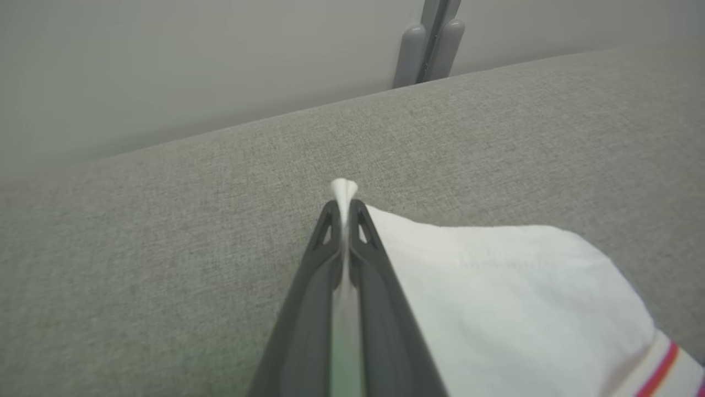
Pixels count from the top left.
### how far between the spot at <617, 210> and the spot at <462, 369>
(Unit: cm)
11.5 cm

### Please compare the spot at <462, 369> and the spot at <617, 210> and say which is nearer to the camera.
the spot at <462, 369>

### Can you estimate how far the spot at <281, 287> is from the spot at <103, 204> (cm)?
11.7 cm

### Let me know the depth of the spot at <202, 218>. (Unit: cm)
13.8 cm

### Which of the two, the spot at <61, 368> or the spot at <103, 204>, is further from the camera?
the spot at <103, 204>

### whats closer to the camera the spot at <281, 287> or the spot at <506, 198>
the spot at <281, 287>

